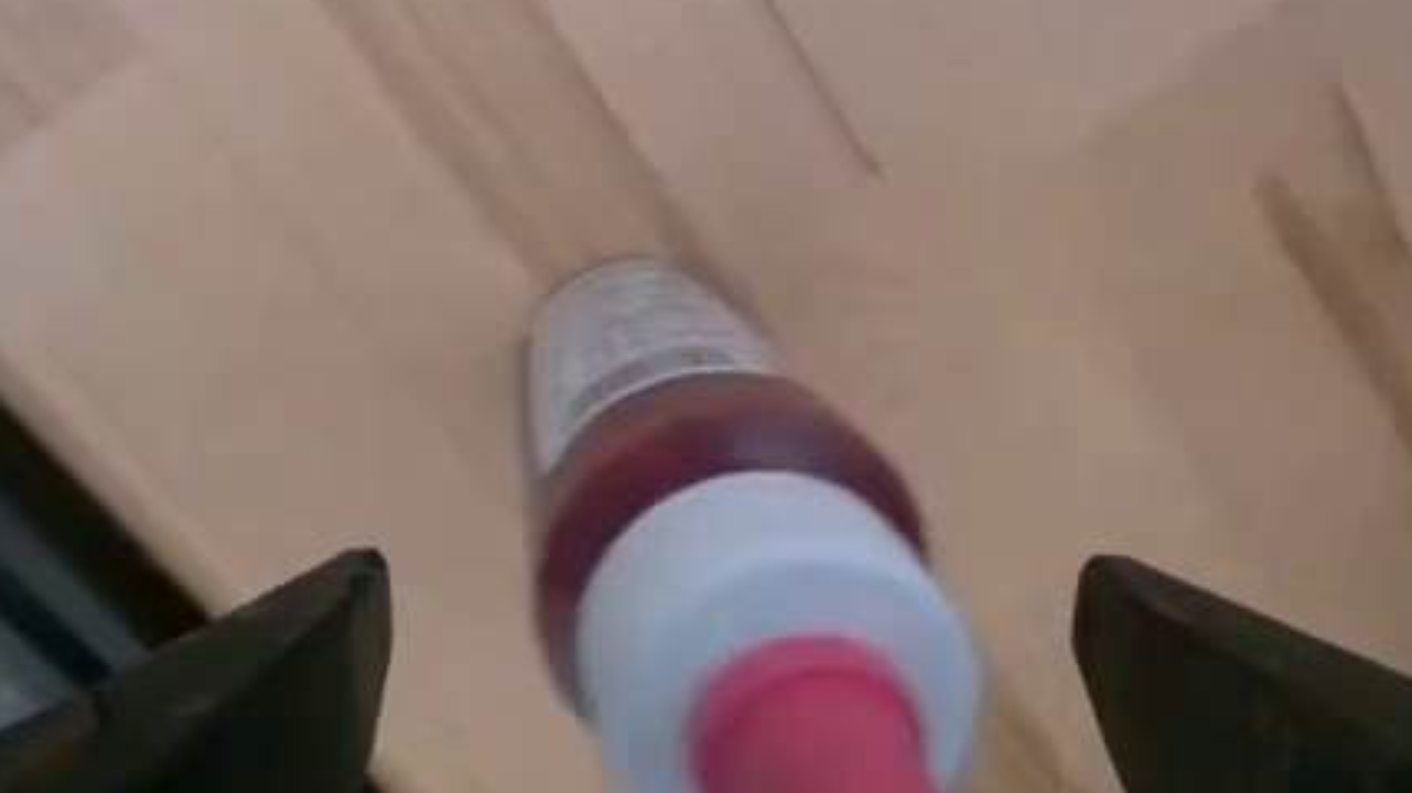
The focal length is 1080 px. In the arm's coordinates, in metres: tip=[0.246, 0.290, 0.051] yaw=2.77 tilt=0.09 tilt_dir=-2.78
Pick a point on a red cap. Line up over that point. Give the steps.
Red cap: pixel (821, 791)
Going straight down, the gripper lands at: (760, 598)
Error right in the picture ≈ -0.003 m
Error up in the picture ≈ 0.007 m, after correcting for the viewing angle (in raw pixels, the point is below the landing spot)
Picture right, in the arm's axes = (cos(yaw), sin(yaw)) = (cos(2.77), sin(2.77)) = (-0.932, 0.363)
Picture up, in the arm's axes = (-sin(yaw), cos(yaw)) = (-0.363, -0.932)
Move = error right * picture right + error up * picture up = -0.003 * (-0.932, 0.363) + 0.007 * (-0.363, -0.932) = (0.000, -0.008) m
Target = tip + move = (0.246, 0.290) + (0.000, -0.008) = (0.246, 0.282) m
Length of the move = sqrt(0.000^2 + (-0.008)^2) = 0.008 m
Lined up before the move (within 0.02 m)? 0.008 < 0.02, so yes
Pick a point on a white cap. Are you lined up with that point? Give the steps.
White cap: pixel (762, 560)
Going straight down, the gripper lands at: (760, 598)
Error right in the picture ≈ -0.005 m
Error up in the picture ≈ 0.016 m
Picture right, in the arm's axes = (cos(yaw), sin(yaw)) = (cos(2.77), sin(2.77)) = (-0.932, 0.363)
Picture up, in the arm's axes = (-sin(yaw), cos(yaw)) = (-0.363, -0.932)
Move = error right * picture right + error up * picture up = -0.005 * (-0.932, 0.363) + 0.016 * (-0.363, -0.932) = (-0.001, -0.017) m
Target = tip + move = (0.246, 0.290) + (-0.001, -0.017) = (0.245, 0.273) m
Length of the move = sqrt((-0.001)^2 + (-0.017)^2) = 0.017 m
Lined up (within 0.02 m)? 0.017 < 0.02, so yes
